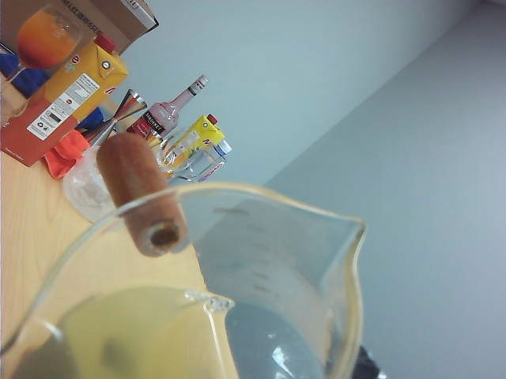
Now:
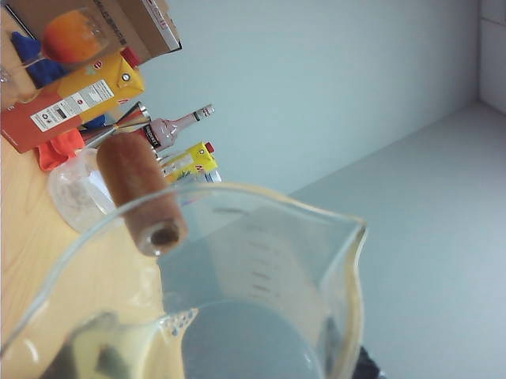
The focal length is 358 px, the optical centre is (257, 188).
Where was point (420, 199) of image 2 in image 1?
[440, 121]
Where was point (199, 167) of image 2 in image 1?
[207, 141]
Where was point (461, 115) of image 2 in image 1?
[466, 23]
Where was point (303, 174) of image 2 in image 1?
[315, 126]
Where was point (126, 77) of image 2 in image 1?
[106, 65]
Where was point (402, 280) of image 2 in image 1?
[436, 207]
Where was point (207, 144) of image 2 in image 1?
[209, 116]
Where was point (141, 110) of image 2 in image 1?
[135, 98]
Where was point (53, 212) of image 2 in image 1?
[75, 216]
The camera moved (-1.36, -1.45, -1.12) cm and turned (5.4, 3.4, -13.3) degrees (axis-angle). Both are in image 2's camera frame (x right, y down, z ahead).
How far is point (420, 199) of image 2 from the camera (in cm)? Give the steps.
In image 1: (440, 121)
Lens distortion: small
Without the rotation = (440, 121) rotated by (-5.4, -3.4, 13.3) degrees = (419, 196)
Shift in y = 196 − 199 = -3 px, too small to triangulate
Depth by eye ≈ 205.2 cm
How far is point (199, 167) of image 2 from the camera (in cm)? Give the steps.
In image 1: (207, 141)
Lens distortion: small
Without the rotation = (207, 141) rotated by (-5.4, -3.4, 13.3) degrees = (194, 162)
Shift in x = 194 − 199 = -5 px, too small to triangulate
Depth by eye ≈ 94.6 cm
